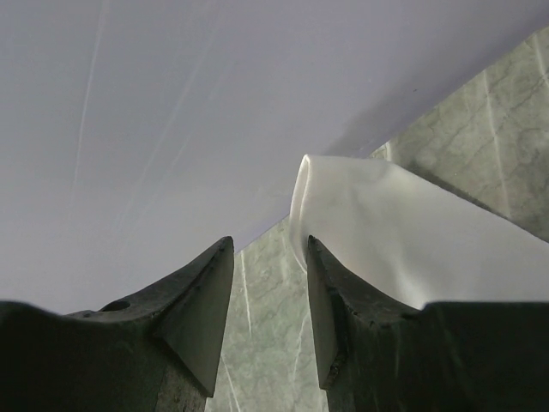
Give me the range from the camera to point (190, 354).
approx. 0.082 meters

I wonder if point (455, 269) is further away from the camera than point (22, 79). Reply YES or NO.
YES

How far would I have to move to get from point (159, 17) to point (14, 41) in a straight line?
approx. 0.031 meters

